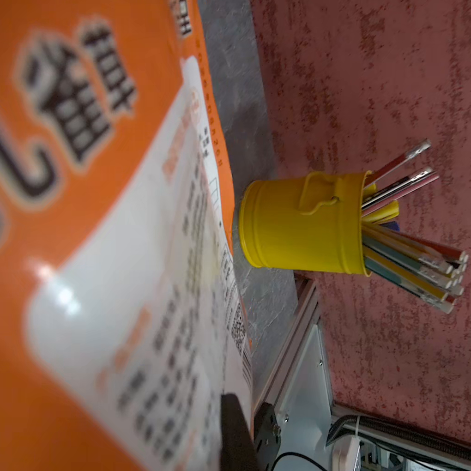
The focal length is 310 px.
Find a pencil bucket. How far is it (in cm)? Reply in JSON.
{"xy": [300, 216], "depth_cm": 28.1}
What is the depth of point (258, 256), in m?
0.32
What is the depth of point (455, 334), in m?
0.44
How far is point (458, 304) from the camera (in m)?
0.42
